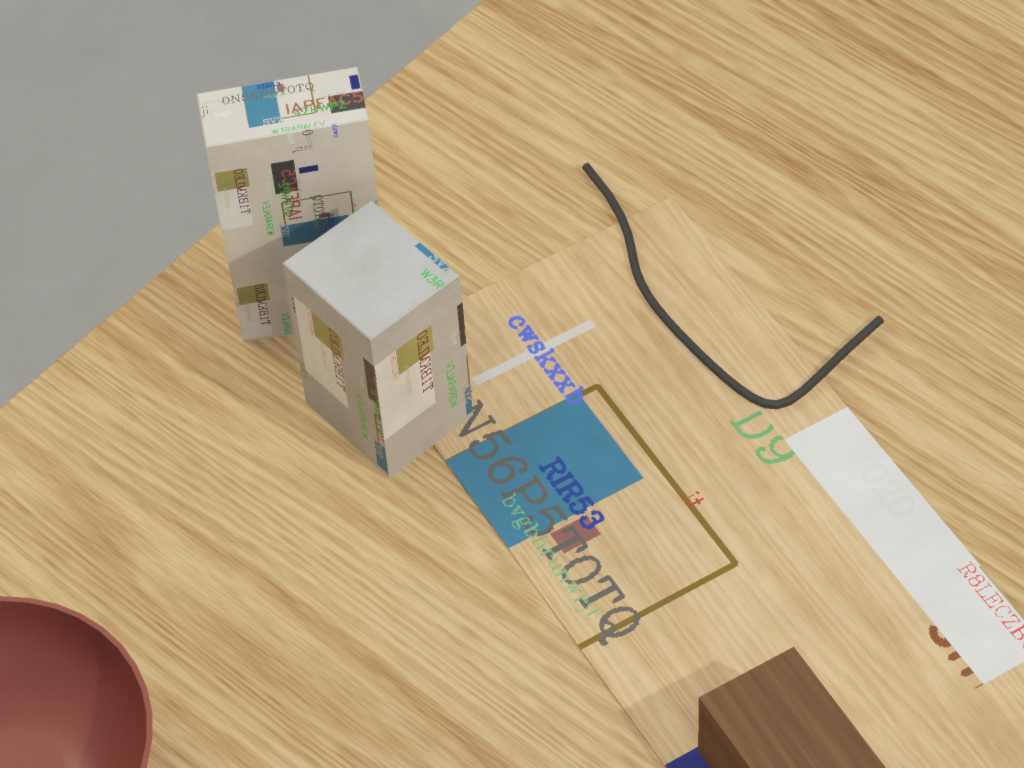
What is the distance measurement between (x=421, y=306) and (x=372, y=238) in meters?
0.053

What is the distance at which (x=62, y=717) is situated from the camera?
5.057 feet

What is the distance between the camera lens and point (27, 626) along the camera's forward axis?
1543 millimetres

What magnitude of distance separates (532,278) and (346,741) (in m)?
0.322

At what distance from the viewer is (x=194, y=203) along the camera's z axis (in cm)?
299.9

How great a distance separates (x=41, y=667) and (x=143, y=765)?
0.352 feet

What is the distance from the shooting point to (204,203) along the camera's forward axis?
2998mm

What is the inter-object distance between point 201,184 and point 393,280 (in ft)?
4.900

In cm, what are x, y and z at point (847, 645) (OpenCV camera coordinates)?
(17.8, 13.9, 155.1)

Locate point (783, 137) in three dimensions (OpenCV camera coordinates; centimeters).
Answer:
(16.4, -14.9, 177.0)

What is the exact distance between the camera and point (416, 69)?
5.962 feet

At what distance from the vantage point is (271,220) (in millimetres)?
1613

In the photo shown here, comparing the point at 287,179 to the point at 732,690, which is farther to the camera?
the point at 287,179

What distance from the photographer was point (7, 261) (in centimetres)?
296.4

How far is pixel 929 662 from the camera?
1.543 metres

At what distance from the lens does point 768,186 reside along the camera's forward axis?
1.748 metres

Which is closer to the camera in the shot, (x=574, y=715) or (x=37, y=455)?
(x=574, y=715)

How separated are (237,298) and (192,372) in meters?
0.055

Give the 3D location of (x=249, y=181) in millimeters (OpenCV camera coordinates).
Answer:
(-142, -110, 1585)

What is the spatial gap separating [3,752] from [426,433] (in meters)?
0.291
